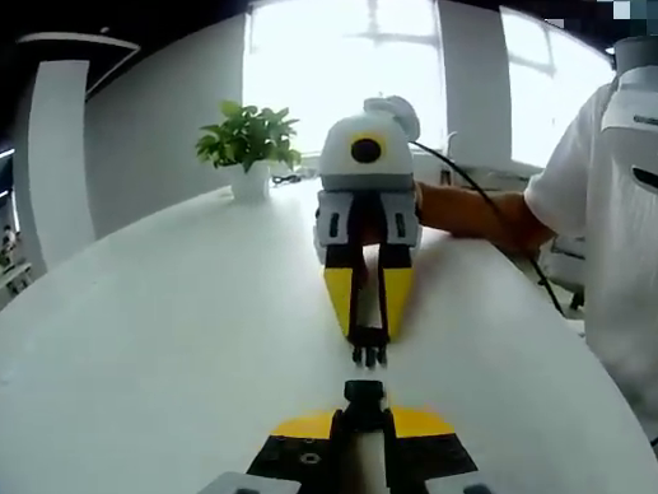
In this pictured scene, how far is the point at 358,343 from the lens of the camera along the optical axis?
0.169 meters

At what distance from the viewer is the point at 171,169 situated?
224.8 centimetres

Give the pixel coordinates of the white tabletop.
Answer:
(126, 385)

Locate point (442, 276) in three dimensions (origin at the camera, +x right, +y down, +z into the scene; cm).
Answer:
(11.4, 2.8, 25.4)

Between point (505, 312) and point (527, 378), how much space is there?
0.076 metres

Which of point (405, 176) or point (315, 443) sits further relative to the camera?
point (405, 176)

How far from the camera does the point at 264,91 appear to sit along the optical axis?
2.092 m

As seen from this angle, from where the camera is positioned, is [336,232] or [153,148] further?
[153,148]

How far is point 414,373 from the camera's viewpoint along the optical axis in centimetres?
14.1

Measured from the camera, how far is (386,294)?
0.596 ft

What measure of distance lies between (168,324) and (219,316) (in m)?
0.054

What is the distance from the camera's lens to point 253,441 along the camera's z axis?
10.5cm

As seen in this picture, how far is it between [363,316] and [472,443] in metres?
0.127

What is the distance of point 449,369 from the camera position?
139 mm

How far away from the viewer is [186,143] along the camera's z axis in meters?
2.158

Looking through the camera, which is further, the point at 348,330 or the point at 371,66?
the point at 371,66

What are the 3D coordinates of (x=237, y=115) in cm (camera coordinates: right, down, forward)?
(-31.8, -45.8, 80.9)

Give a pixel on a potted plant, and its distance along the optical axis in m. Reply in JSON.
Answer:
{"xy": [248, 144], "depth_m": 0.800}

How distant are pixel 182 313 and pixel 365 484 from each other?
0.712ft
